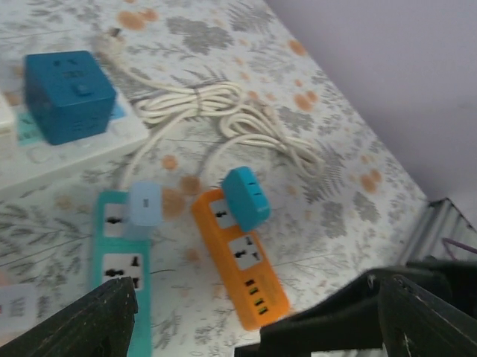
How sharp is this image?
Slightly soft and grainy
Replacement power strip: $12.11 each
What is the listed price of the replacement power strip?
$12.11
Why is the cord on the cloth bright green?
It isn't green; it's off-white.
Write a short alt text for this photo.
Colourful blocks and a bundled white cord lie on a floral-patterned cloth beside a dark gripper.
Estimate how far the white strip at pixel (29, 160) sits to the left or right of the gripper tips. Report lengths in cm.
left 20.5 centimeters
